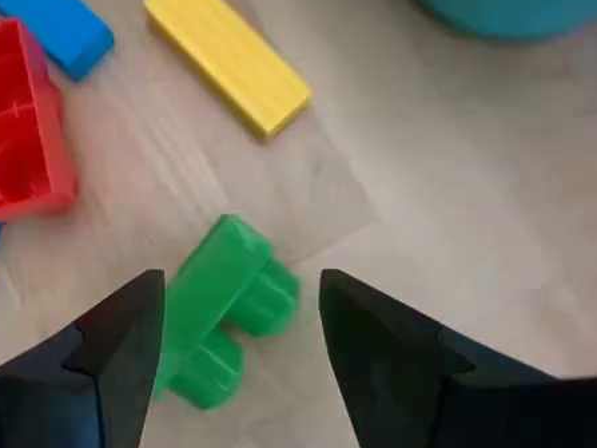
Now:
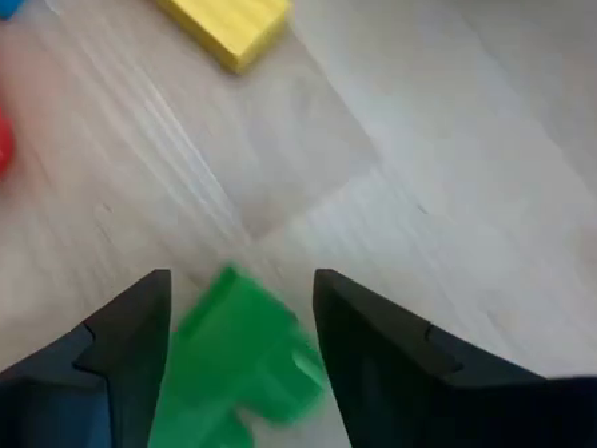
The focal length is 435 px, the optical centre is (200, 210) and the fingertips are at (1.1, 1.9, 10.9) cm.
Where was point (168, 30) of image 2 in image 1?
[210, 101]
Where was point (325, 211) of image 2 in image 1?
[330, 256]
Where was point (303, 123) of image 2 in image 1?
[316, 184]
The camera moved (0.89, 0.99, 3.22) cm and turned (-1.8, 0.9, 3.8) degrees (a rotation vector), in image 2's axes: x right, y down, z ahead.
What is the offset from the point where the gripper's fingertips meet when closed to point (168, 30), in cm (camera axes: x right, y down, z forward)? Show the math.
Same point in image 1: (210, 101)
Lens distortion: small
With the camera's turn undone = (210, 101) rotated by (1.8, -0.9, -3.8) degrees = (195, 86)
Shift in y = 86 - 30 = 56 px
Pixels from centre = 86 - 210 = -124 px
Depth = (focal length * move down - pixels from centre * move ahead) / shift = (435 * 0.99 - (-124) * 3.22) / 56 = (430.65 - (-399.28)) / 56 = 829.93 / 56 = 14.8 cm
Right of the camera = (x - centre x) * depth / focal length = (168 - 200) * 14.8 / 435 = -1.1 cm
Down from the camera = (y - centre y) * depth / focal length = (30 - 210) * 14.8 / 435 = -6.1 cm
From the fingertips = (right, down, depth) - fingertips = (-1.1, -6.1, 14.8) - (1.1, 1.9, 10.9) = (-2.2, -8.0, 3.9) cm
If I closed now, would that point be between the fingertips? no
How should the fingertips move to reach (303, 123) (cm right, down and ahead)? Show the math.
Same point in image 1: (316, 184)
Lens distortion: small
With the camera's turn undone = (316, 184) rotated by (1.8, -0.9, -3.8) degrees = (307, 163)
Shift in y = 163 - 123 = 40 px
Pixels from centre = 163 - 210 = -47 px
Depth = (focal length * move down - pixels from centre * move ahead) / shift = (435 * 0.99 - (-47) * 3.22) / 40 = (430.65 - (-151.34)) / 40 = 581.99 / 40 = 14.5 cm
Right of the camera = (x - centre x) * depth / focal length = (303 - 200) * 14.5 / 435 = 3.4 cm
Down from the camera = (y - centre y) * depth / focal length = (123 - 210) * 14.5 / 435 = -2.9 cm
From the fingertips = (right, down, depth) - fingertips = (3.4, -2.9, 14.5) - (1.1, 1.9, 10.9) = (2.3, -4.8, 3.6) cm
If I closed now, would that point be between the fingertips? no
